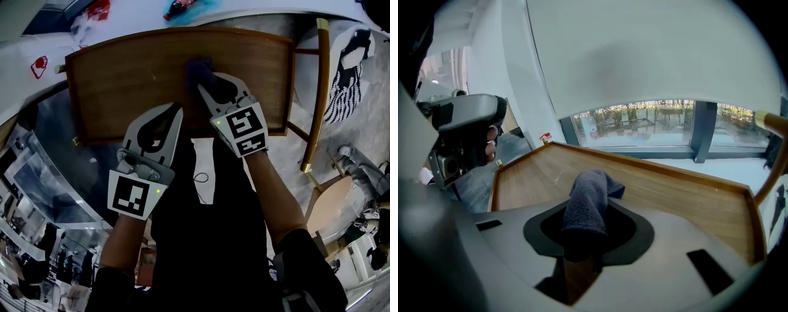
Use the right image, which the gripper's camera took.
[request] Could you figure out which of point (653, 81) and the cloth at (588, 199) is farther away? Answer in a sentence.
[reply] My answer is point (653, 81).
[request] Which would the camera see as farther away: point (615, 162) or point (639, 217)? Answer in a sentence.
[reply] That's point (615, 162).
[request] Now find how far the cloth at (588, 199) is from point (513, 193). A rough figure will do. Tell me briefly.
[reply] Just about 220 millimeters.
[request] I need to know which of point (656, 183) and point (532, 169) is farther from the camera. Answer in a sentence.
[reply] Point (532, 169) is further.
